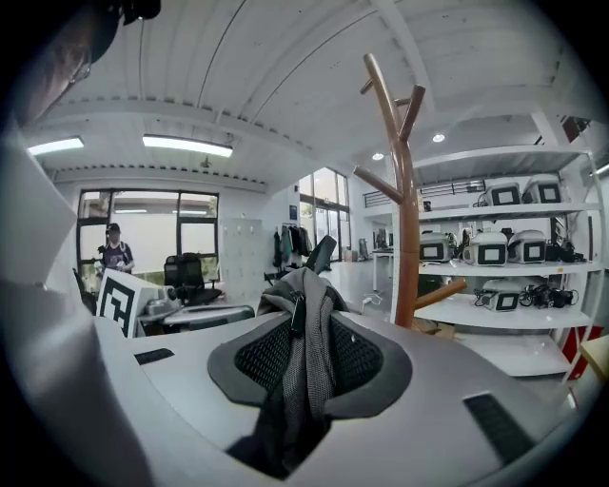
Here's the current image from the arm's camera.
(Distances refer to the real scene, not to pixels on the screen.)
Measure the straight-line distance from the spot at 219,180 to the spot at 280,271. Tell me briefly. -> Roughly 2.68 meters.
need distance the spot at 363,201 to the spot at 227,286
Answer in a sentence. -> The distance is about 6.26 meters.
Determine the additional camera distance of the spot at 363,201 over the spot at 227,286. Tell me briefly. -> Approximately 3.74 meters.
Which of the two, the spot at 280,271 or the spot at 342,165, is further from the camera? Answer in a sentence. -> The spot at 342,165 is further.
